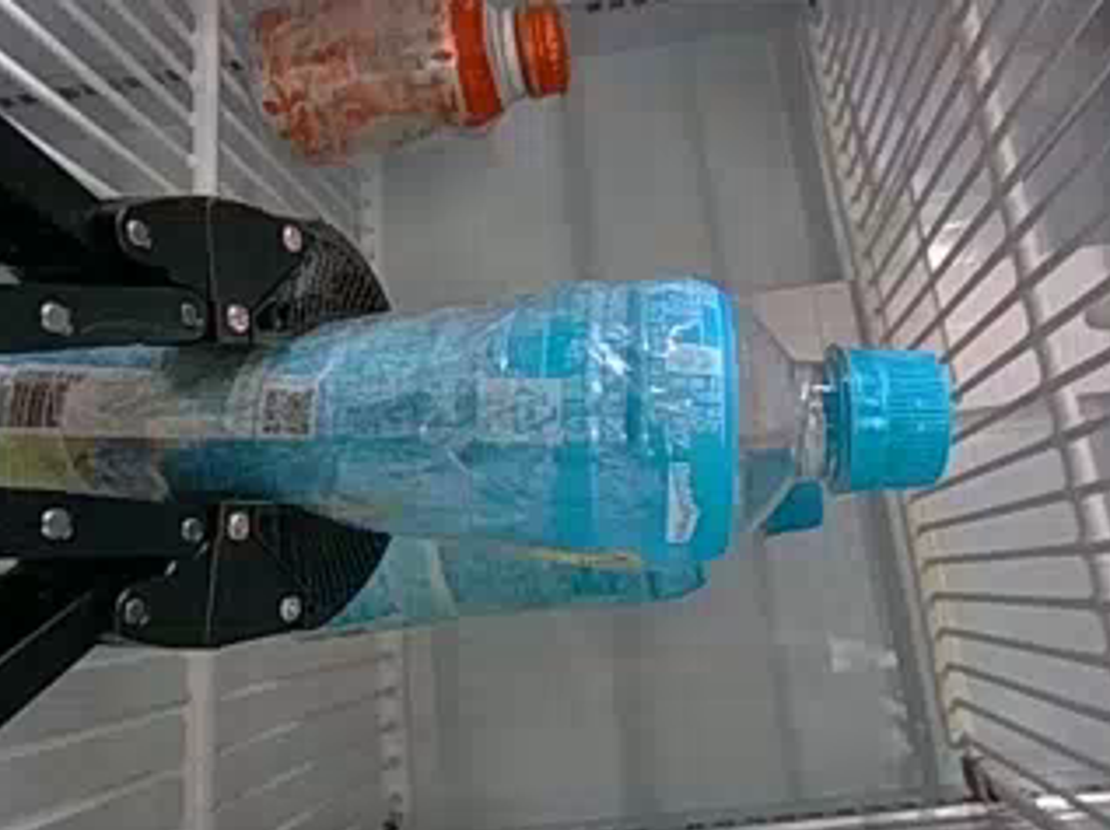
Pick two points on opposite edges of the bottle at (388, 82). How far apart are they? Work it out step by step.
Actual size ≈ 12.7 cm
Opposite edges: (257, 82), (569, 82)
Size in pixels = 569 - 257 = 312 px
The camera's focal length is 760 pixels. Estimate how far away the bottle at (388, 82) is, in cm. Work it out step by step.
Depth = focal length · actual size / size in pixels = 760 · 12.7 / 312 = 30.9 cm
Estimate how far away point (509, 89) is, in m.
0.325
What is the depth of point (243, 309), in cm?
14.3
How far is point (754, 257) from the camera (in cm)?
44.8
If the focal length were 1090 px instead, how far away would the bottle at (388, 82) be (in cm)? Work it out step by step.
Depth = focal length · actual size / size in pixels = 1090 · 12.7 / 312 = 44.4 cm
